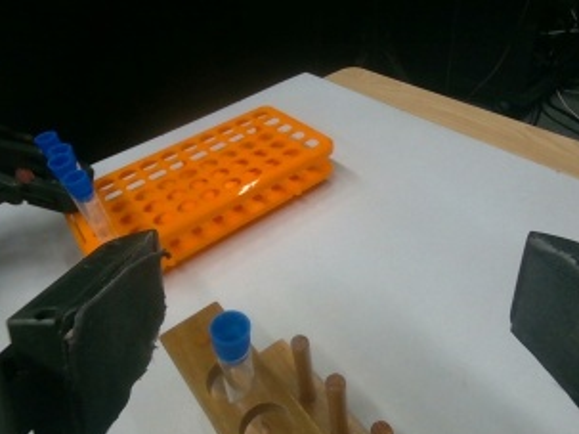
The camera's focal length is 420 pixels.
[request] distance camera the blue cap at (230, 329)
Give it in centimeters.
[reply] about 16.4 centimeters
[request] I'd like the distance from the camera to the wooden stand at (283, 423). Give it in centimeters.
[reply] about 17.8 centimeters
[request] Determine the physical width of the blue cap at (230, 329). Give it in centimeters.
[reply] about 1.5 centimeters
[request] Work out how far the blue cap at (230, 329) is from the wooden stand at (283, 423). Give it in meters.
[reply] about 0.050 meters
